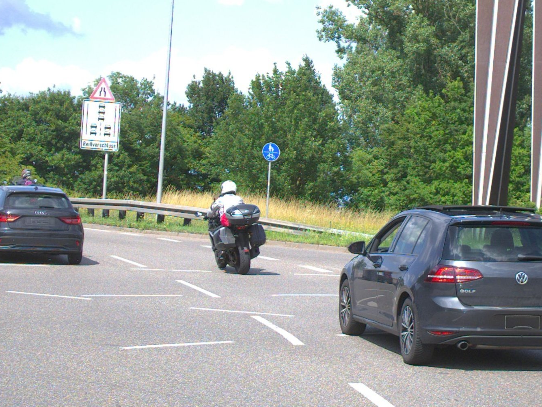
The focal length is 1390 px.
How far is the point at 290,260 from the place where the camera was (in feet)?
96.5

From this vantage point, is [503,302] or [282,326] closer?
[503,302]

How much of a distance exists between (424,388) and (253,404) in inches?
68.4

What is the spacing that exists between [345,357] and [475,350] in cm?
211

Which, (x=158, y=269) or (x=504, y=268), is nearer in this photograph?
(x=504, y=268)

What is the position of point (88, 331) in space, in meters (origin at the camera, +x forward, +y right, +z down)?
(14.87, -1.95, 1.36)

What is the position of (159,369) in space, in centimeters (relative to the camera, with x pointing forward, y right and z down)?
(1200, -96, 142)

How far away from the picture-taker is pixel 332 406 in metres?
10.3

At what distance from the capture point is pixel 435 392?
11.2m

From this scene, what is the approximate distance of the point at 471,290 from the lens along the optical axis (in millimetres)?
11771

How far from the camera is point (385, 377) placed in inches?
472

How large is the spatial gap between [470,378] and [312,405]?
88.0 inches

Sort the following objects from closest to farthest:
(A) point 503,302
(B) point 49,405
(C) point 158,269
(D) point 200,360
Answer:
(B) point 49,405 → (A) point 503,302 → (D) point 200,360 → (C) point 158,269

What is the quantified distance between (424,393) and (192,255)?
60.2 ft

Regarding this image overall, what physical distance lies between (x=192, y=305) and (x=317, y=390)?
778 cm

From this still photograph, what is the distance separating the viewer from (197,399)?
416 inches

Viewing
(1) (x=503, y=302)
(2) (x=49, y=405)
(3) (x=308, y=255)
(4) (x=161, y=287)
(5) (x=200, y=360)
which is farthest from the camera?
(3) (x=308, y=255)

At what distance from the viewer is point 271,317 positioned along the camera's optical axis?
57.2 feet

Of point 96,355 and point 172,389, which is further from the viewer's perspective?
point 96,355

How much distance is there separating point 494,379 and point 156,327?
15.4 ft

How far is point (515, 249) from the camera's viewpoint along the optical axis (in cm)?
1201

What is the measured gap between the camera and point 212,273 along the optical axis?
24890mm

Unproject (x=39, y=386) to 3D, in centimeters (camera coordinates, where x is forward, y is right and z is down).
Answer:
(1079, -179, 141)
